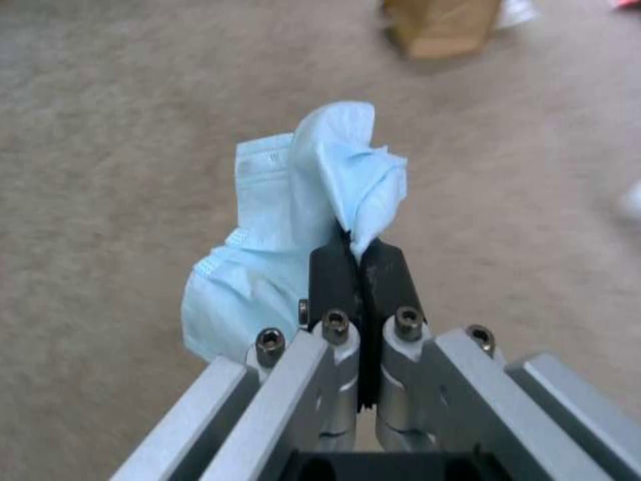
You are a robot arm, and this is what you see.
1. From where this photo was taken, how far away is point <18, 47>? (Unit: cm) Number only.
31.0
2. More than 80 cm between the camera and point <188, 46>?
No.
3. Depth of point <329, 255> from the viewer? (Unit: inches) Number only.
4.8
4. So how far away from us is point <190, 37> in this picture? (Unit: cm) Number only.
36.1
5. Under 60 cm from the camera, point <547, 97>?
Yes.
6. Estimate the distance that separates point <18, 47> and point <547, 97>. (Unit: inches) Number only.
23.3
